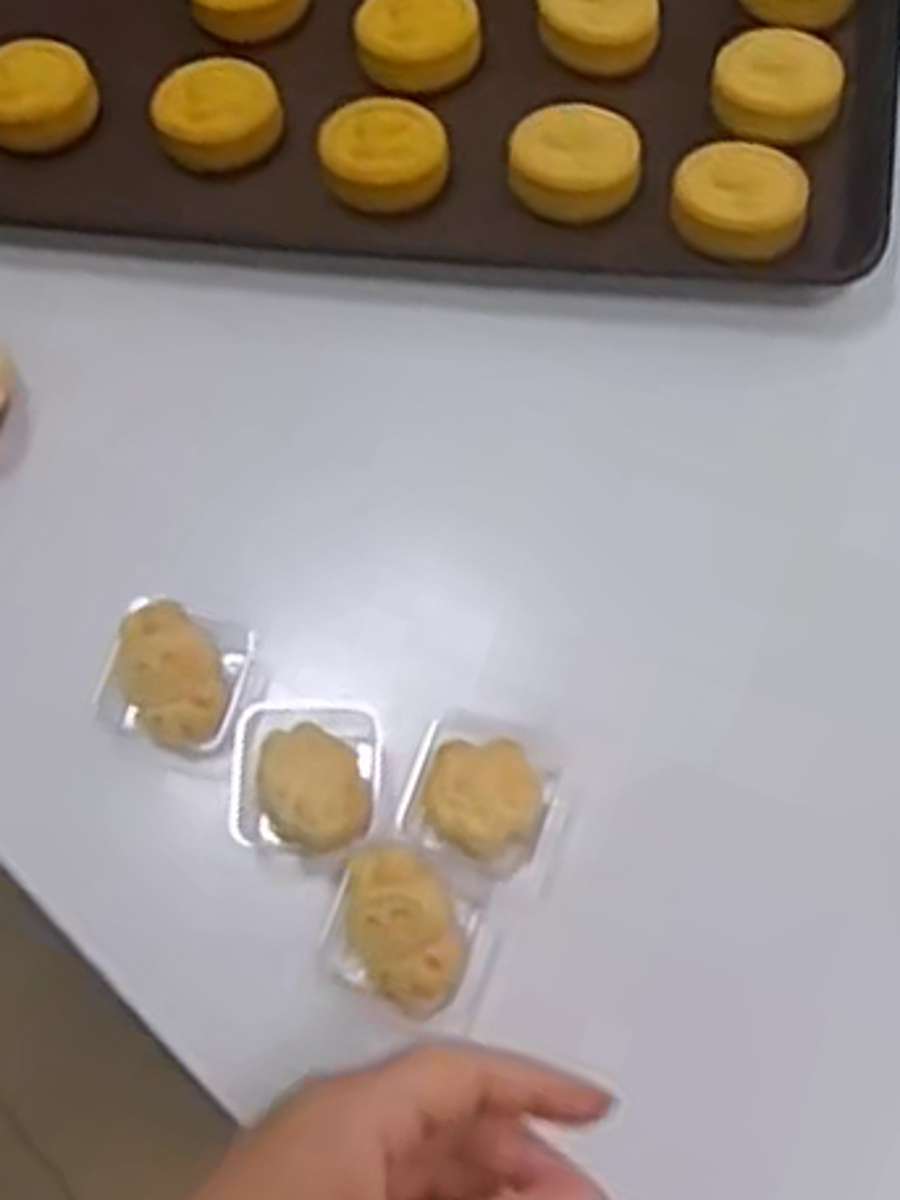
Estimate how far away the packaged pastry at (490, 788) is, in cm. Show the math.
Opposite edges: (409, 778), (561, 829)
Actual size: about 5.4 cm
Size in the image = sqrt((561 - 409)^2 + (829 - 778)^2) = 160 px
Focal length: about 1620 px
Distance from the camera = focal length * actual size / size in the image = 1620 * 5.4 / 160 = 54.7 cm
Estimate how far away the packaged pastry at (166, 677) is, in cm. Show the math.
Opposite edges: (208, 619), (160, 748)
Actual size: about 4.9 cm
Size in the image = sqrt((208 - 160)^2 + (748 - 619)^2) = 138 px
Distance from the camera = focal length * actual size / size in the image = 1620 * 4.9 / 138 = 57.5 cm
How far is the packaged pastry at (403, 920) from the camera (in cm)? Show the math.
Opposite edges: (334, 897), (471, 973)
Actual size: about 5.2 cm
Size in the image = sqrt((471 - 334)^2 + (973 - 897)^2) = 157 px
Distance from the camera = focal length * actual size / size in the image = 1620 * 5.2 / 157 = 53.7 cm
